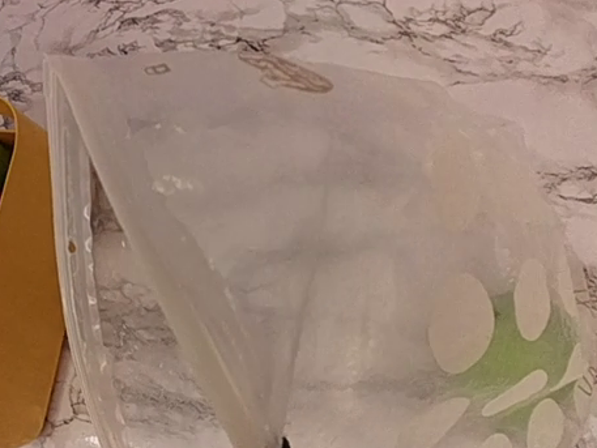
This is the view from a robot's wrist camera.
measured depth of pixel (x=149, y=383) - 319 mm
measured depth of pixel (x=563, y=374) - 259 mm
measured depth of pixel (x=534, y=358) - 265 mm
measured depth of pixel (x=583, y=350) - 260 mm
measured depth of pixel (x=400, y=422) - 270 mm
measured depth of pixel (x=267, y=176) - 284 mm
